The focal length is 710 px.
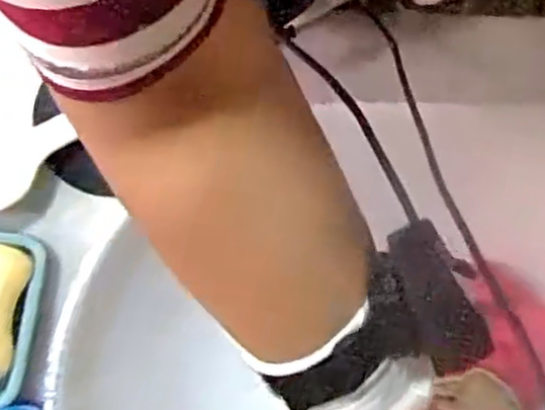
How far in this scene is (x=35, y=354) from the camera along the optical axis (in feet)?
1.769

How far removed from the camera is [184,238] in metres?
0.334

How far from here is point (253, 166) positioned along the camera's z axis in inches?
12.84

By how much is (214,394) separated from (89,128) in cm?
32.4

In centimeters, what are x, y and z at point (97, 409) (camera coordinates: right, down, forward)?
(-11.4, 13.4, 51.4)

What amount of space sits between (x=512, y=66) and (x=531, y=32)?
33 mm

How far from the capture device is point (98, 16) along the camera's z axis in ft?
0.829

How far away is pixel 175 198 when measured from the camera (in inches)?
12.77

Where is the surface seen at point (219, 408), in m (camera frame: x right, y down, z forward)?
(-0.037, 0.152, 0.570)

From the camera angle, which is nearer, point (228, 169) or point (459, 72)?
point (228, 169)

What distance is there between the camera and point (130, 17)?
9.76 inches

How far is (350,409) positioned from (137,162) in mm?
158

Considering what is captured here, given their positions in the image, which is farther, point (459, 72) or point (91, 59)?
point (459, 72)

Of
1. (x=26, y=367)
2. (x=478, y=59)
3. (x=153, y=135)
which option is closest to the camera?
(x=153, y=135)

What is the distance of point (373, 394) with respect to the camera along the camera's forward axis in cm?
35.9

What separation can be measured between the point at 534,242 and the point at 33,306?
396mm

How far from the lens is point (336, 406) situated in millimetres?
356

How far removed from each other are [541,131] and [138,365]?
37.2 cm

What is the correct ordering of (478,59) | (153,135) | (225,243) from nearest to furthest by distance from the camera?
(153,135) → (225,243) → (478,59)

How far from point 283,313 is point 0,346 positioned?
0.858 ft

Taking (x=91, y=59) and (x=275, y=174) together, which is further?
(x=275, y=174)

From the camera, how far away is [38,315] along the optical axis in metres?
0.545

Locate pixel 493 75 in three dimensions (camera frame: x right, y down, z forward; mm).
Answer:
(194, -113, 597)
